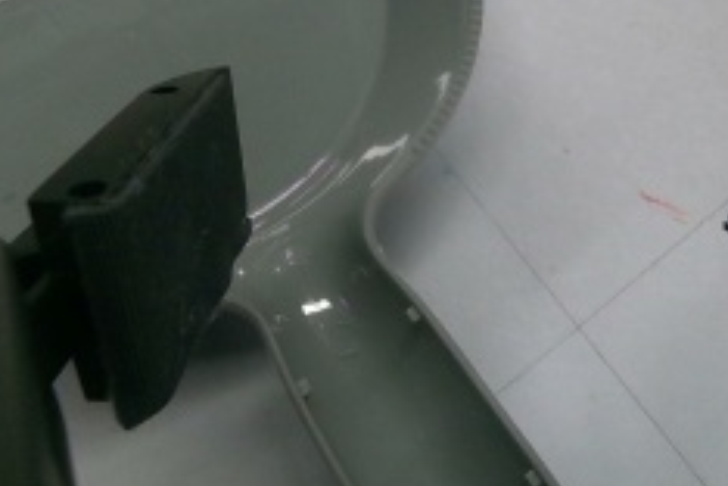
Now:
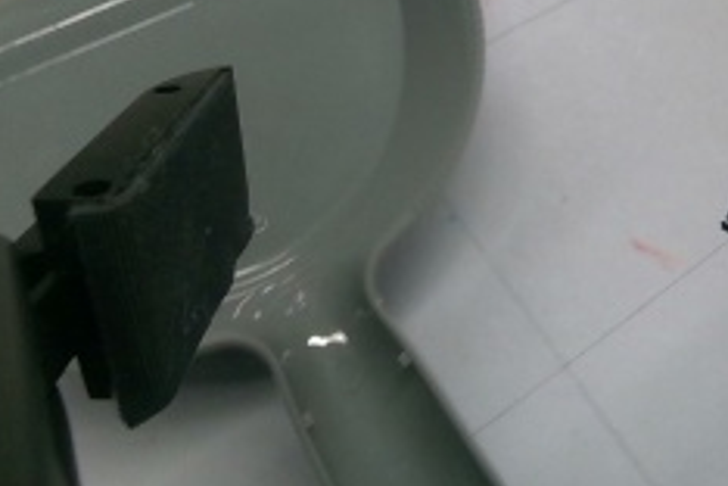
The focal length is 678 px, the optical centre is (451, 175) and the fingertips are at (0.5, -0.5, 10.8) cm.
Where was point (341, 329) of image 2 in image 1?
[337, 292]
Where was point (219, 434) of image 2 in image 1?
[210, 407]
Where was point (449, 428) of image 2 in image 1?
[470, 392]
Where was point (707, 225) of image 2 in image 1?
[717, 177]
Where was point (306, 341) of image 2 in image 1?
[299, 306]
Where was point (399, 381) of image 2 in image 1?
[403, 346]
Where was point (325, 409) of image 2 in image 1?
[322, 376]
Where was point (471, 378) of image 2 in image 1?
[478, 343]
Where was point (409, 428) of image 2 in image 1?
[419, 394]
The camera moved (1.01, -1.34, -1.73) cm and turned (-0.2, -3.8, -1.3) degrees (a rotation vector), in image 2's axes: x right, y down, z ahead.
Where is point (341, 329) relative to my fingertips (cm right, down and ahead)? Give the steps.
In image 1: (337, 292)
Lens distortion: small
Corrected for the turn = (337, 292) rotated by (0.2, 3.8, 1.3) degrees = (380, 286)
Parallax in y = 286 - 329 = -43 px
Pixels from centre = 286 - 175 = 111 px
Depth = (focal length · move down - pixels from centre · move ahead) / parallax = (678 · (-1.34) - 111 · (-1.73)) / (-43) = (-908.52 - (-192.03)) / (-43) = -716.49 / (-43) = 16.7 cm
Right of the camera = (x - centre x) · depth / focal length = (341 - 451) · 16.7 / 678 = -2.7 cm
Down from the camera = (y - centre y) · depth / focal length = (329 - 175) · 16.7 / 678 = 3.8 cm
From the fingertips = (right, down, depth) - fingertips = (-2.7, 3.8, 16.7) - (0.5, -0.5, 10.8) = (-3.2, 4.3, 5.9) cm
Between the fingers? no
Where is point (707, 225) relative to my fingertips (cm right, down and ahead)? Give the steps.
In image 1: (717, 177)
Lens distortion: small
Corrected for the turn = (717, 177) rotated by (0.2, 3.8, 1.3) degrees = (770, 181)
Parallax in x = 770 - 707 = 63 px
Pixels from centre = 770 - 451 = 319 px
Depth = (focal length · move right - pixels from centre · move ahead) / parallax = (678 · 1.01 - 319 · (-1.73)) / 63 = (684.78 - (-551.87)) / 63 = 1236.65 / 63 = 19.6 cm
Right of the camera = (x - centre x) · depth / focal length = (707 - 451) · 19.6 / 678 = 7.4 cm
Down from the camera = (y - centre y) · depth / focal length = (225 - 175) · 19.6 / 678 = 1.4 cm
From the fingertips = (right, down, depth) - fingertips = (7.4, 1.4, 19.6) - (0.5, -0.5, 10.8) = (6.9, 1.9, 8.8) cm
Between the fingers? no
